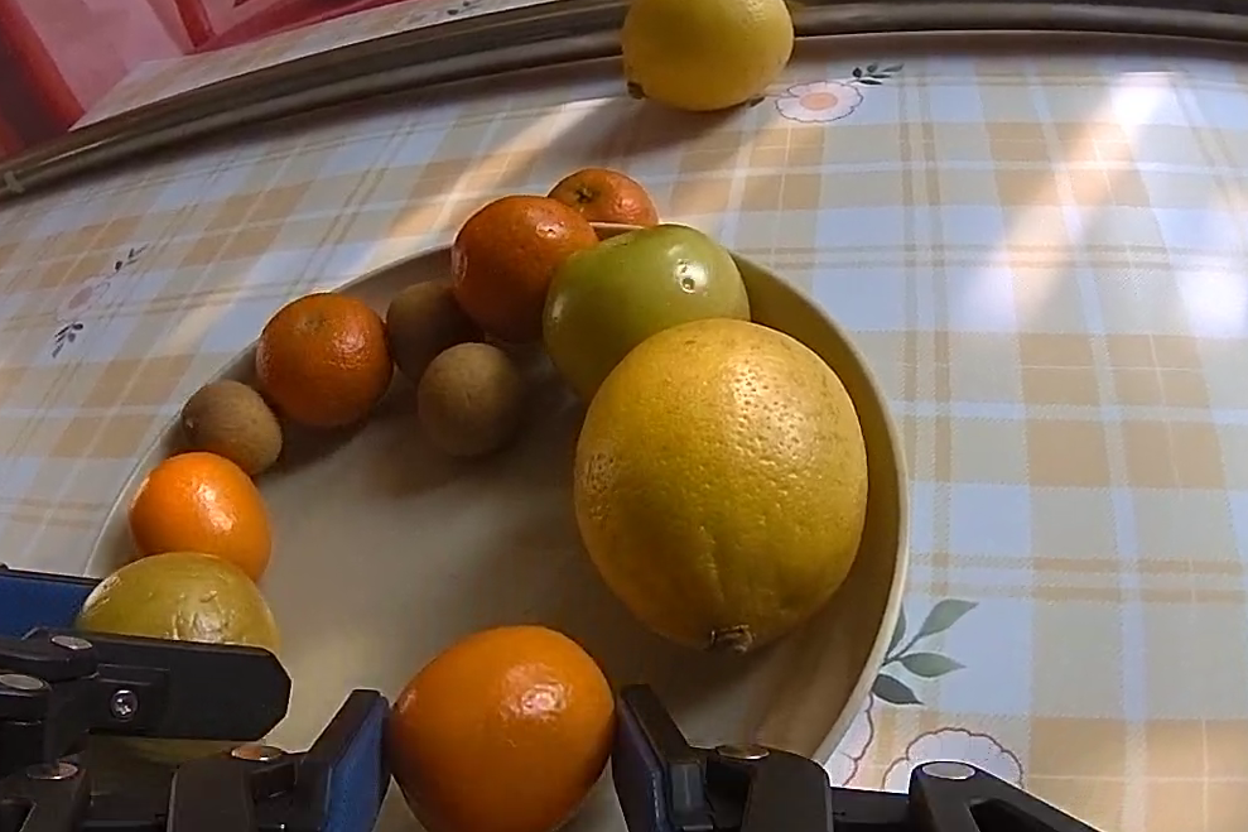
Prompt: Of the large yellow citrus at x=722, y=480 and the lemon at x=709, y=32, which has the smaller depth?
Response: The large yellow citrus.

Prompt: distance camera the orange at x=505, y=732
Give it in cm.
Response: 12.5 cm.

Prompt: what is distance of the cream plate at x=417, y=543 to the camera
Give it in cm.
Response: 22.4 cm.

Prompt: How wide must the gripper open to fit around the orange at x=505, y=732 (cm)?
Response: 3.4 cm.

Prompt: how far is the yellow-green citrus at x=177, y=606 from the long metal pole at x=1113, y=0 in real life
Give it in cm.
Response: 36.3 cm.

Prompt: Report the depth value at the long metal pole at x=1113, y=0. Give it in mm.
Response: 257 mm.

